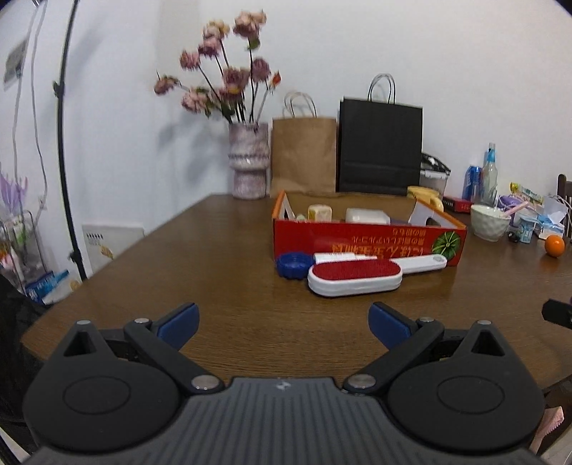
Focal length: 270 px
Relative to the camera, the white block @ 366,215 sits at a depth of 21 in.
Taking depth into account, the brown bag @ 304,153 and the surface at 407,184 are 13 in apart.
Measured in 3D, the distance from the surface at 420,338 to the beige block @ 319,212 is 20 in.
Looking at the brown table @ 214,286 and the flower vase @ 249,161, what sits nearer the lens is the brown table.
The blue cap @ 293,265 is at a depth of 14 in.
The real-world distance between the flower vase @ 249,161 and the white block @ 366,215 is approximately 16 in.
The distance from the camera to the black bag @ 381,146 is 29 in.
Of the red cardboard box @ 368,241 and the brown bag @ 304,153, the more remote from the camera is the brown bag.
